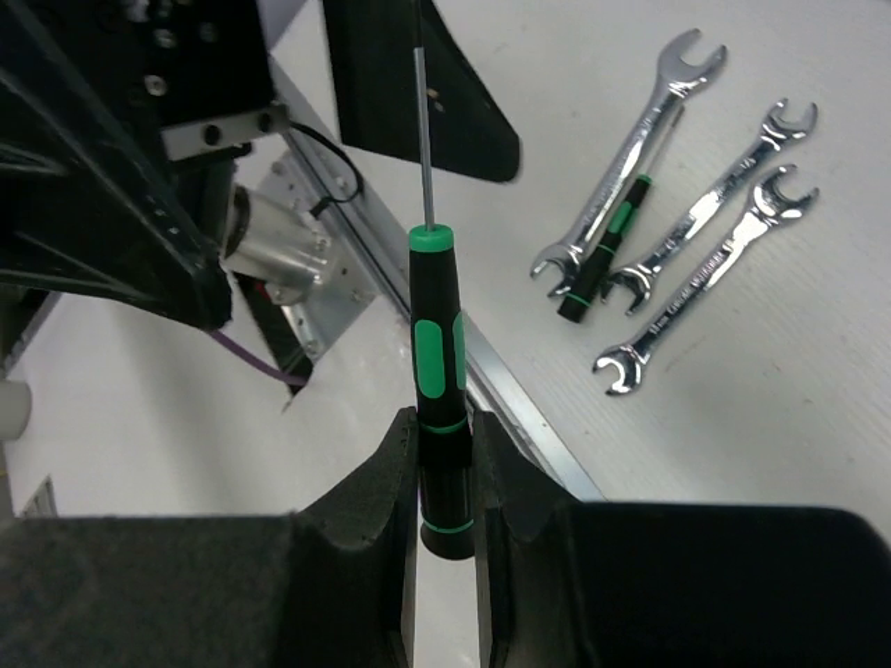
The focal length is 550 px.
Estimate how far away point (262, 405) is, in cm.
47.9
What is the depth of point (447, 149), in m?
0.17
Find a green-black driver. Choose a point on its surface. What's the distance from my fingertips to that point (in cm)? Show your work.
Where the fingertips would meet: at (444, 423), depth ≈ 14.9 cm
Green-black driver: at (439, 350), depth ≈ 12.9 cm
Forward = object depth - fingertip depth = 12.9 - 14.9 = -2.0 cm
Right of the fingertips ≈ -0.1 cm
Down from the fingertips ≈ -2.0 cm
Total distance = √(forward² + right² + down²) = √((-2.0)² + (-0.1)² + (-2.0)²) = 2.8 cm
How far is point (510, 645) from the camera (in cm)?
6.4
